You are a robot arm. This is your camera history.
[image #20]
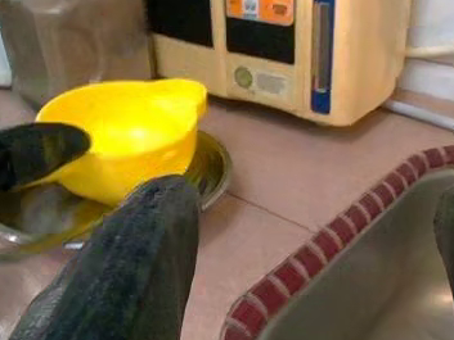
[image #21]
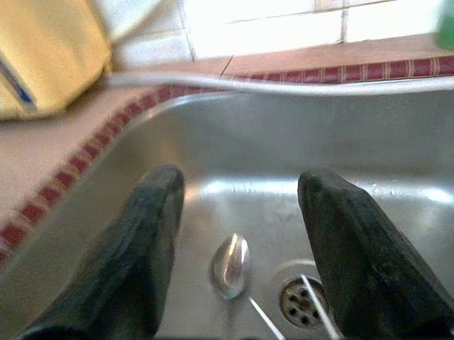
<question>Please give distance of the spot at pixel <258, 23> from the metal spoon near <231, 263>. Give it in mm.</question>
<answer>That's roughly 281 mm.</answer>
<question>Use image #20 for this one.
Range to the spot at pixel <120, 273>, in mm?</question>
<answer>The depth is 67 mm.</answer>
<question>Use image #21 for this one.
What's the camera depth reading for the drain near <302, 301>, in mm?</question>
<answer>Maybe 283 mm.</answer>
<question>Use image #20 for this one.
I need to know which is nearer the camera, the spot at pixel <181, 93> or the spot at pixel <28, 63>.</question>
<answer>Pretty sure it's the spot at pixel <181, 93>.</answer>
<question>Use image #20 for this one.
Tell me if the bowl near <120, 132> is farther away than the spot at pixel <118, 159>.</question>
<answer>yes</answer>
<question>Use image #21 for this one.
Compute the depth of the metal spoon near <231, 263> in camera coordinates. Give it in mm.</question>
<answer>Around 314 mm.</answer>
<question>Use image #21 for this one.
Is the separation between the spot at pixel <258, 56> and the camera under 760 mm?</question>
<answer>yes</answer>
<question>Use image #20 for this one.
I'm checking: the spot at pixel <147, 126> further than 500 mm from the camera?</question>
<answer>no</answer>
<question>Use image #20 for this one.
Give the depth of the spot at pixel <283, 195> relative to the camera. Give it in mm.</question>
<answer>I'd say 375 mm.</answer>
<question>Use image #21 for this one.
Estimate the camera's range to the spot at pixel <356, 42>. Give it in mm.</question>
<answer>It's roughly 321 mm from the lens.</answer>
